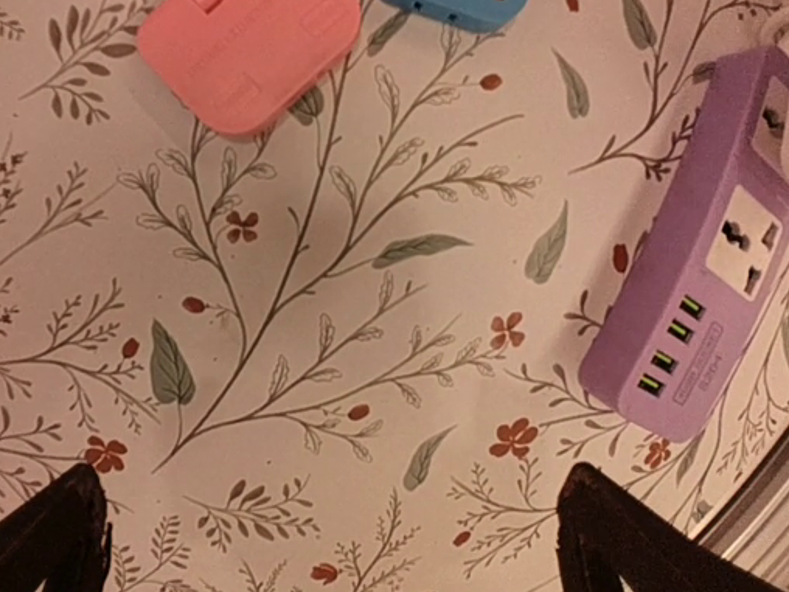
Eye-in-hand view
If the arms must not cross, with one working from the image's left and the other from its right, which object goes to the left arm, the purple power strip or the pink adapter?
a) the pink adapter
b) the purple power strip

a)

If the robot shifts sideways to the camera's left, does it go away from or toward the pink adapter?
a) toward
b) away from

a)

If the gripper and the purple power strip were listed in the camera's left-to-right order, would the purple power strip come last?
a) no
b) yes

b)

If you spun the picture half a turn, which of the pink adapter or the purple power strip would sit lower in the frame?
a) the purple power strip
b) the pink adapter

b)

